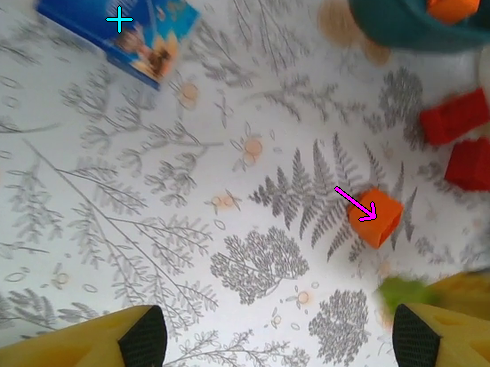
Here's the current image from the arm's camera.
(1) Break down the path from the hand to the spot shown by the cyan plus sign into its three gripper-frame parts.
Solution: Left: 0.089 m, up: 0.075 m, forward: 0.147 m
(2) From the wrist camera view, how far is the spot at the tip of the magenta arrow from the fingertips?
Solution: About 0.189 m
